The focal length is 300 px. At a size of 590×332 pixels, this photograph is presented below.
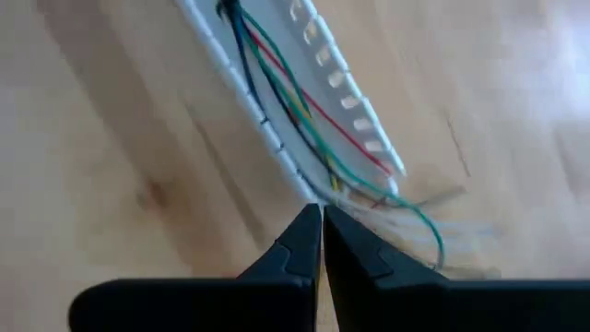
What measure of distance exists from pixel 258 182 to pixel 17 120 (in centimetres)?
13.2

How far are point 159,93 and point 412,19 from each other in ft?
0.52

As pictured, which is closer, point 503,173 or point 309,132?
point 309,132

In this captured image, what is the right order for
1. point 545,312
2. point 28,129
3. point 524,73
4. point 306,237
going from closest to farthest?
1. point 545,312
2. point 306,237
3. point 28,129
4. point 524,73

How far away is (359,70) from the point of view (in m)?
0.18

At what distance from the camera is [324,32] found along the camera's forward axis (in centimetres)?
17.5

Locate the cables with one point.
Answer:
(298, 111)

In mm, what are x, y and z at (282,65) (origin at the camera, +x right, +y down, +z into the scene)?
(-7, -59, 174)

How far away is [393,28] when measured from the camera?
18.2 cm

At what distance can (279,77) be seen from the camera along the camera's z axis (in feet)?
0.57

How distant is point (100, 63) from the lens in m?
0.16

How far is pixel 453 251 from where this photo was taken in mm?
198

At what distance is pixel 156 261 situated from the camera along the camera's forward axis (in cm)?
17.1

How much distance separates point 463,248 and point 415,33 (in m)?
0.14

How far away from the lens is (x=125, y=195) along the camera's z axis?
0.17 meters

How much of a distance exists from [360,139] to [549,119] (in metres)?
0.14

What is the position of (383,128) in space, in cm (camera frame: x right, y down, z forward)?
(5.4, -2.4, 18.5)

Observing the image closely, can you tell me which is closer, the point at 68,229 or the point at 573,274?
the point at 68,229
